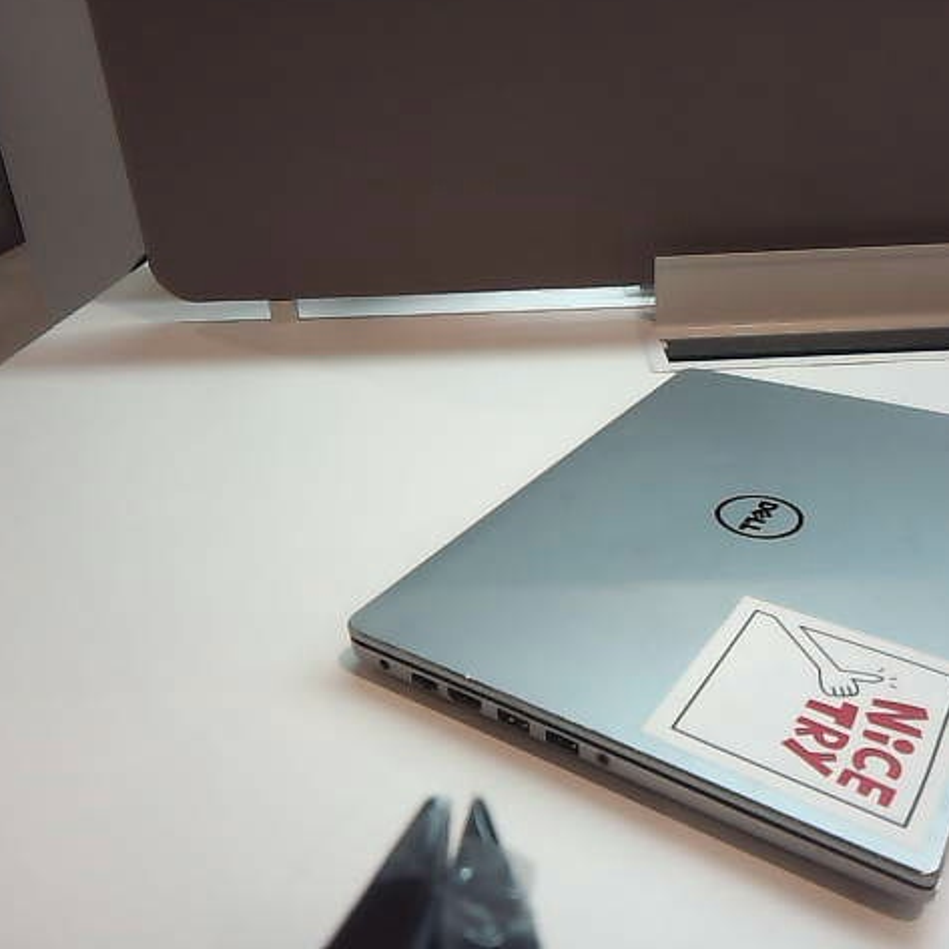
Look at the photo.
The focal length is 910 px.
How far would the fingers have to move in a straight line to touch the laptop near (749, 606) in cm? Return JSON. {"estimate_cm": 28.9}
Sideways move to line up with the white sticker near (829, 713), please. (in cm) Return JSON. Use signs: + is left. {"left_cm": -10.5}
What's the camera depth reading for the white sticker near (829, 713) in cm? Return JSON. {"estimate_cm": 31.2}
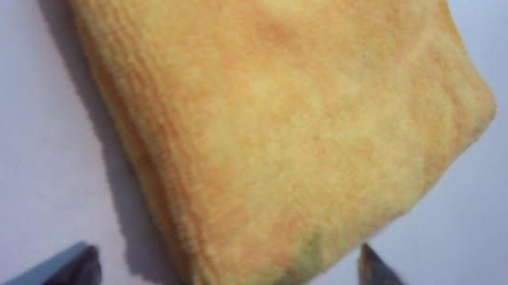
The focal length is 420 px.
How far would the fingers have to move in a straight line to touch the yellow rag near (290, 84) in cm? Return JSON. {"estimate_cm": 5.4}
